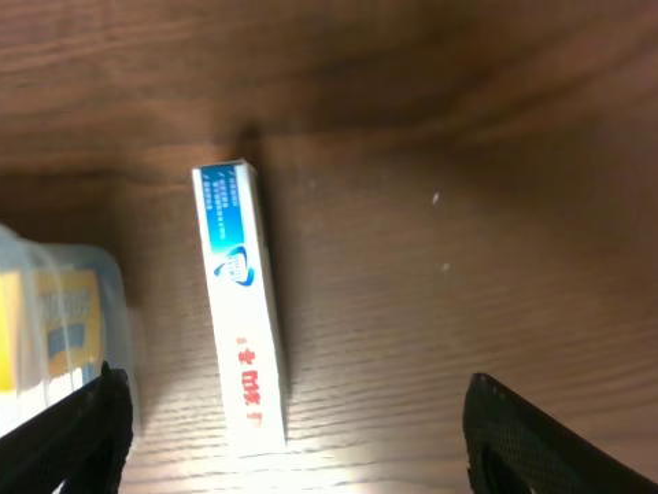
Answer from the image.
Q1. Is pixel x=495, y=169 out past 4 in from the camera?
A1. yes

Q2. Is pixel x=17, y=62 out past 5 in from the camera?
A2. yes

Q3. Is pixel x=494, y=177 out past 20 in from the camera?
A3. no

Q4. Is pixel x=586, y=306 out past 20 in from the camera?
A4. no

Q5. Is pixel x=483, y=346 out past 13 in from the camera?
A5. no

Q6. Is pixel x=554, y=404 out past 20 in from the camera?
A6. no

